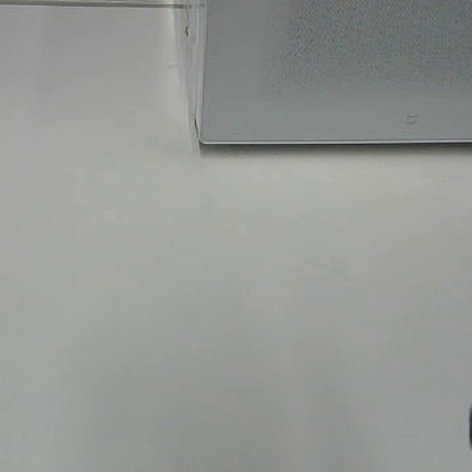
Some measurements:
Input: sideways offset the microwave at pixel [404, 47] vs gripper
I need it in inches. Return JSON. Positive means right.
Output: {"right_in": 5.6}
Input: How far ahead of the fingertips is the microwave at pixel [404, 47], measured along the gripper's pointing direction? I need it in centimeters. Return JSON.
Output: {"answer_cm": 38.7}
